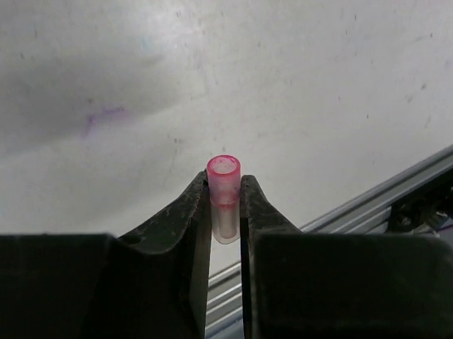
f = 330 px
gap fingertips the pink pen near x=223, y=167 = 28 millimetres
